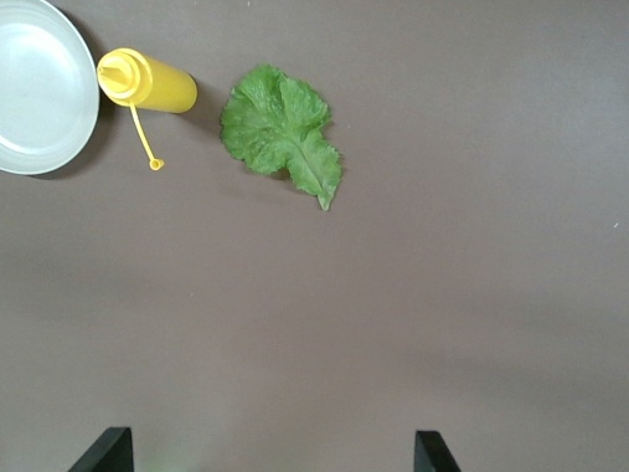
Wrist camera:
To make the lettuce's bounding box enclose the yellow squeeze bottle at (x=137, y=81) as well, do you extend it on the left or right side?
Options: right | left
left
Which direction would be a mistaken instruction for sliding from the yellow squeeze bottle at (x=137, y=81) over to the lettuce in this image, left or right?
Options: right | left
left
